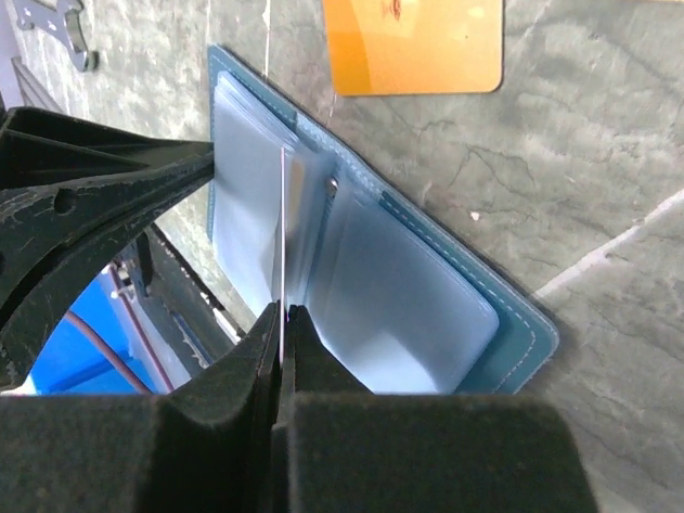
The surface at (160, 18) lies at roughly 0.212 metres from the camera.
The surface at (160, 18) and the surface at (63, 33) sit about 0.161 metres from each other.
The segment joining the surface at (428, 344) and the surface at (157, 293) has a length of 0.294 metres.
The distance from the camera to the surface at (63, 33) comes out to 0.316 metres.
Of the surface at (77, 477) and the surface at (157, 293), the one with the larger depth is the surface at (157, 293).
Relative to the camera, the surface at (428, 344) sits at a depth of 0.139 metres.
